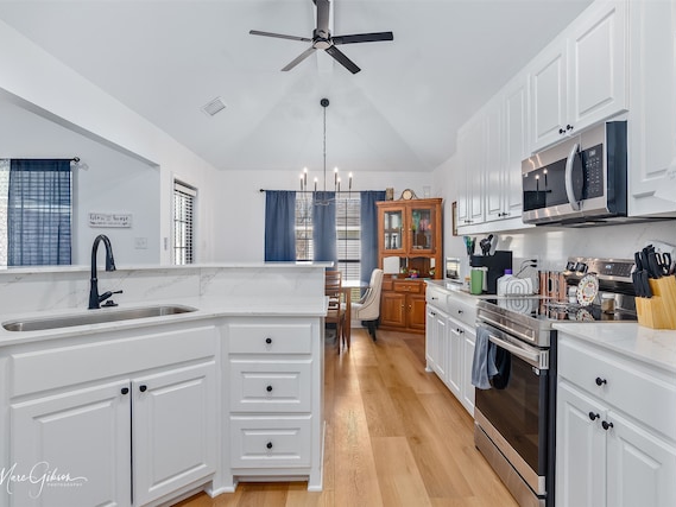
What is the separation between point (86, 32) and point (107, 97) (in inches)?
25.8

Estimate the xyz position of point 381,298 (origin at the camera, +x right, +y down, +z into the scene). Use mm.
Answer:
(661, 672, 5331)

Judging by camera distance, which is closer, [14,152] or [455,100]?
[455,100]

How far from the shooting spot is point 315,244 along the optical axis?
5.66 metres

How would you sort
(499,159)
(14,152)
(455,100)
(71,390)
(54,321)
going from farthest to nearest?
(14,152) → (455,100) → (499,159) → (54,321) → (71,390)

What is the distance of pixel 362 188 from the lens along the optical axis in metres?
5.75

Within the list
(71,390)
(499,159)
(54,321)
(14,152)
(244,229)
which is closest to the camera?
(71,390)

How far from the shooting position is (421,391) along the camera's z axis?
3093 millimetres

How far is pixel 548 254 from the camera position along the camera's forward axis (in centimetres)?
263

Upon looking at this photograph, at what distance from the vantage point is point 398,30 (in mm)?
2745

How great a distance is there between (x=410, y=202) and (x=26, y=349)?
465cm

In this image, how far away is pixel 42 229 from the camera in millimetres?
3990

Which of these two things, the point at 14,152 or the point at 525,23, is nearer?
the point at 525,23

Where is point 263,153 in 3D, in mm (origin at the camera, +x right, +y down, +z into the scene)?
(-1073, -1440, 5221)

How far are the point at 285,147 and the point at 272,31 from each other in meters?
2.26

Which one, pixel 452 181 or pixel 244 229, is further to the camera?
pixel 244 229

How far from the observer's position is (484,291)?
270cm

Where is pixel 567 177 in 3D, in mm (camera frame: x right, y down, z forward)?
(1117, -370, 1716)

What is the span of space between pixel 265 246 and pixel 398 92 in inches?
122

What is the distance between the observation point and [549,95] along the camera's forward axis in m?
2.11

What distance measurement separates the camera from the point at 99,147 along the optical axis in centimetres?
400

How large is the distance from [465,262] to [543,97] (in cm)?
238

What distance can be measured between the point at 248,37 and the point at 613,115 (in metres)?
2.60
